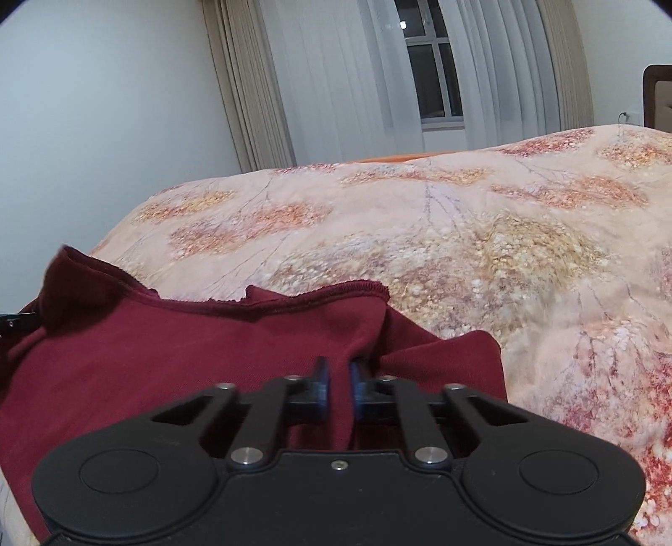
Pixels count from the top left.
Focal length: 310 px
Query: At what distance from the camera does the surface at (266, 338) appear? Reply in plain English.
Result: The z-distance from the camera to the surface at (266, 338) is 7.8 inches.
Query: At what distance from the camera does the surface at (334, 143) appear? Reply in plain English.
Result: The z-distance from the camera to the surface at (334, 143) is 96.0 inches.
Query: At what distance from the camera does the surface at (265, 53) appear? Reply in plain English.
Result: The z-distance from the camera to the surface at (265, 53) is 81.6 inches.
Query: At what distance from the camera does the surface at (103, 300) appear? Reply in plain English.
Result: The z-distance from the camera to the surface at (103, 300) is 11.6 inches.
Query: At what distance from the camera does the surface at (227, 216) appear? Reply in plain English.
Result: The z-distance from the camera to the surface at (227, 216) is 21.6 inches.
